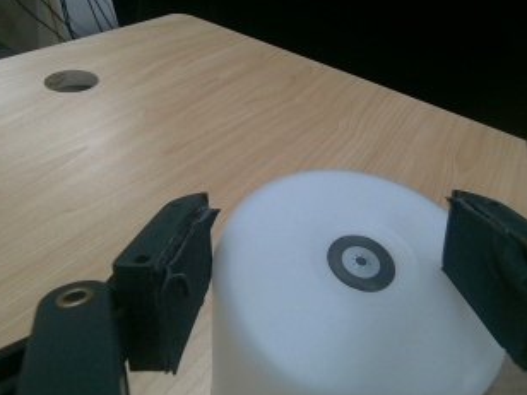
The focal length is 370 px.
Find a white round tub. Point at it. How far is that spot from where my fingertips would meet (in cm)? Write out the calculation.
Where the fingertips would meet: at (321, 221), depth ≈ 11.4 cm
White round tub: at (346, 281), depth ≈ 8.4 cm
Forward = object depth − fingertip depth = 8.4 − 11.4 = -3.0 cm
Right of the fingertips ≈ 0.3 cm
Down from the fingertips ≈ 1.2 cm
Distance = √(forward² + right² + down²) = √((-3.0)² + 0.3² + 1.2²) = 3.2 cm
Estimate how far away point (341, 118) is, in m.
0.40
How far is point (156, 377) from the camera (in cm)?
18.5
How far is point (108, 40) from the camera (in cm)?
46.1
